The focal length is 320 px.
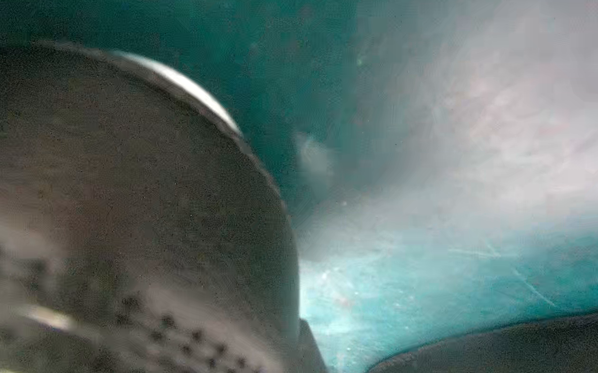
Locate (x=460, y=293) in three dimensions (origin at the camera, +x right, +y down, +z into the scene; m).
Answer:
(0.053, 0.033, 0.121)

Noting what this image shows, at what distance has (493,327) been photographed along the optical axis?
0.137 m

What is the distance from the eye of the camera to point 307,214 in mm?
96

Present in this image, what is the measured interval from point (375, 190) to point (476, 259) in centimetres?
4.1

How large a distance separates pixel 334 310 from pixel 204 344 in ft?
0.284

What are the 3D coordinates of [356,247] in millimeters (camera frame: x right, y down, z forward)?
(17, 18, 106)

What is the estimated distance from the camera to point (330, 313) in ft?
0.469

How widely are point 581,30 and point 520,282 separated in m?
0.082

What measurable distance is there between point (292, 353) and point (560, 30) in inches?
2.99

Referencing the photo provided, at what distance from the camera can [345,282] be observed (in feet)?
0.403

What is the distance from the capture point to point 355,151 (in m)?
0.078

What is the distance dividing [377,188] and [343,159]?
0.52 inches

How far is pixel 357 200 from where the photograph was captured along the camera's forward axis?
9.0cm

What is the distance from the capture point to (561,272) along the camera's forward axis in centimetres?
10.6

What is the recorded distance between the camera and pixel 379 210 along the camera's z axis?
0.093 m

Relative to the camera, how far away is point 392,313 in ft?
0.448

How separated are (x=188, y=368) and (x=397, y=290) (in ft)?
0.275

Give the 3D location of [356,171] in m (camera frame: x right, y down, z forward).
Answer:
(0.014, -0.004, 0.082)
